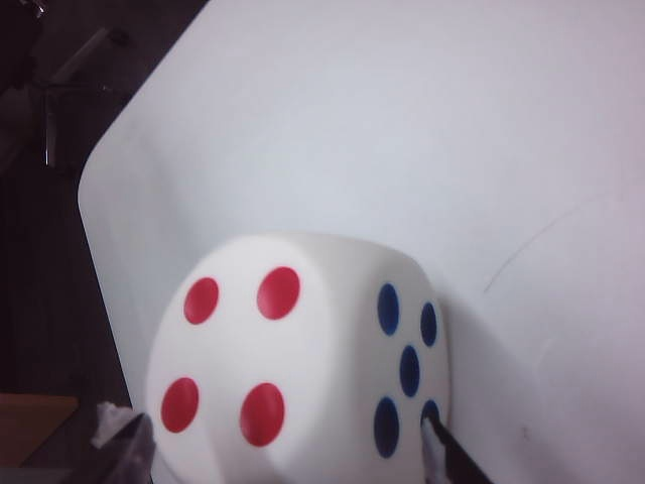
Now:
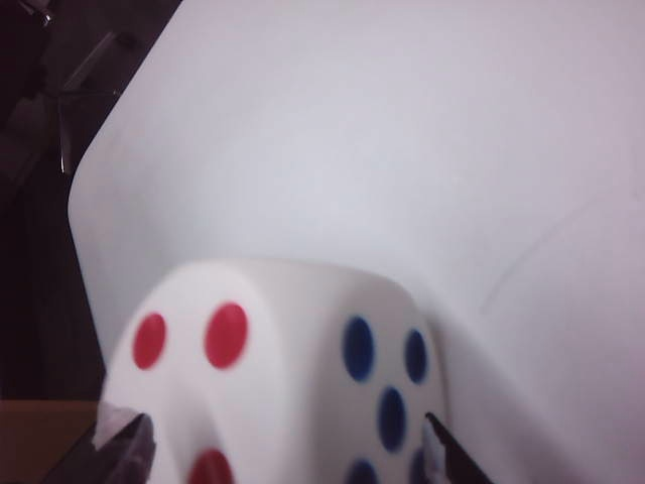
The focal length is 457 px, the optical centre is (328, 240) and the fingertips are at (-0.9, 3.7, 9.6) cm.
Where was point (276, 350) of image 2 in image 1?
[325, 304]
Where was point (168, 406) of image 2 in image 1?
[219, 352]
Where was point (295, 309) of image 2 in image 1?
[341, 272]
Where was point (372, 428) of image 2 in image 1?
[395, 375]
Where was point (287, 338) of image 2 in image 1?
[335, 294]
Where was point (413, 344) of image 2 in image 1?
[427, 313]
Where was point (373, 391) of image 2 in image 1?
[398, 346]
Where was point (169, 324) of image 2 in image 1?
[222, 286]
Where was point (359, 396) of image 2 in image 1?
[388, 348]
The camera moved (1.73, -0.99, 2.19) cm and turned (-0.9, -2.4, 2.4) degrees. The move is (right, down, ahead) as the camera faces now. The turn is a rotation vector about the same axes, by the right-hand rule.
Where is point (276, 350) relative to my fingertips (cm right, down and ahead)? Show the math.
In image 1: (325, 304)
Lens distortion: small
Corrected for the turn = (325, 304) rotated by (0.9, 2.4, -2.4) degrees = (347, 296)
Shift in x = 347 − 276 = 71 px
Pixels from centre = 347 − 328 = 19 px
Depth = (focal length × move right − pixels from centre × move ahead) / shift = (457 × 1.73 − 19 × 2.19) / 71 = (790.61 − 41.61) / 71 = 749 / 71 = 10.5 cm
Right of the camera = (x − centre x) × depth / focal length = (276 − 328) × 10.5 / 457 = -1.2 cm
Down from the camera = (y − centre y) × depth / focal length = (350 − 240) × 10.5 / 457 = 2.5 cm
Offset = (right, down, depth) − fingertips = (-1.2, 2.5, 10.5) − (-0.9, 3.7, 9.6) = (-0.3, -1.2, 0.9) cm
Between the fingers? maybe
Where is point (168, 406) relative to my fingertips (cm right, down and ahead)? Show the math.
In image 1: (219, 352)
Lens distortion: small
Corrected for the turn = (219, 352) rotated by (0.9, 2.4, -2.4) degrees = (244, 347)
Shift in x = 244 − 168 = 76 px
Pixels from centre = 244 − 328 = -84 px
Depth = (focal length × move right − pixels from centre × move ahead) / shift = (457 × 1.73 − (-84) × 2.19) / 76 = (790.61 − (-183.96)) / 76 = 974.57 / 76 = 12.8 cm
Right of the camera = (x − centre x) × depth / focal length = (168 − 328) × 12.8 / 457 = -4.5 cm
Down from the camera = (y − centre y) × depth / focal length = (406 − 240) × 12.8 / 457 = 4.6 cm
Offset = (right, down, depth) − fingertips = (-4.5, 4.6, 12.8) − (-0.9, 3.7, 9.6) = (-3.6, 0.9, 3.2) cm
Between the fingers? no
